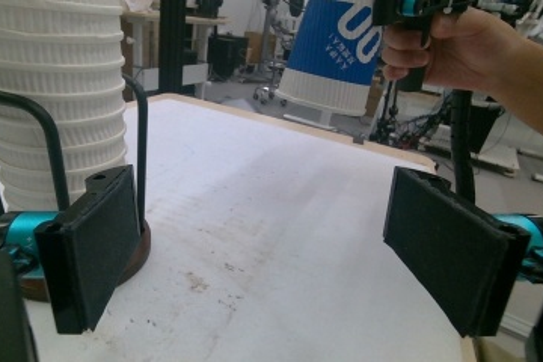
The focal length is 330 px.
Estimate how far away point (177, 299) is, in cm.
22.3
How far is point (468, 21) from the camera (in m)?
0.264
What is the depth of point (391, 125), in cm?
188.4
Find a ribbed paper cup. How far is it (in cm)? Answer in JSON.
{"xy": [326, 79], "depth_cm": 24.3}
